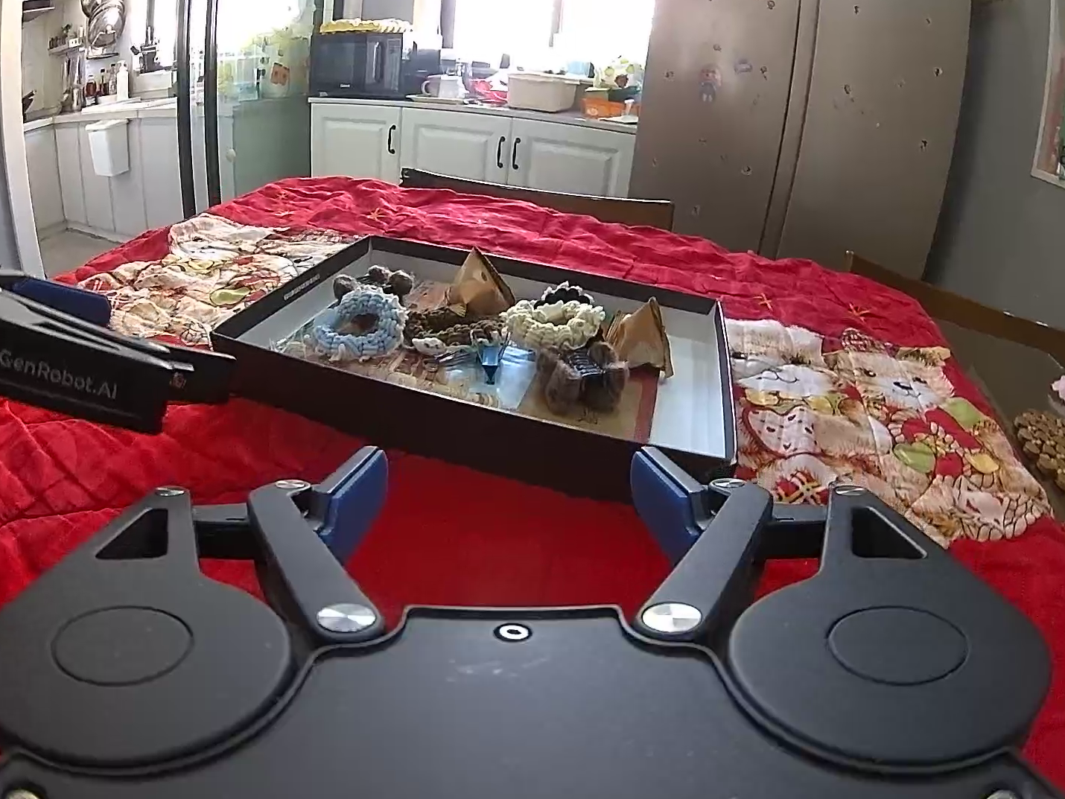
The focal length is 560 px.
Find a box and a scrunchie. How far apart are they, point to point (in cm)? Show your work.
Box: pixel (682, 415), depth ≈ 34.2 cm
Scrunchie: pixel (367, 301), depth ≈ 38.8 cm
Difference across the image ≈ 22.6 cm
Depth difference = 38.8 - 34.2 = 4.6 cm
Total distance = √(difference across the image² + depth difference²) = √(22.6² + 4.6²) = 23.1 cm
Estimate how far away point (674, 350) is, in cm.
41.8
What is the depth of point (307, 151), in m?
2.31
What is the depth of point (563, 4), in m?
2.07
